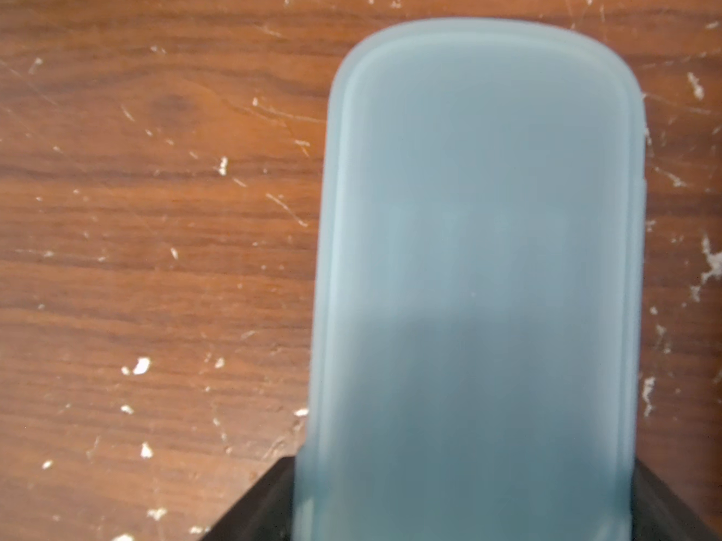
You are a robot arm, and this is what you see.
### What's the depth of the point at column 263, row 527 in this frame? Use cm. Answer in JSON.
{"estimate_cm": 8.4}

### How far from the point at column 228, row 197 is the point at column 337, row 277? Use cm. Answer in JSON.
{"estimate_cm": 5.5}

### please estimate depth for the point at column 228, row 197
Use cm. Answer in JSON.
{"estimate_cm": 13.0}

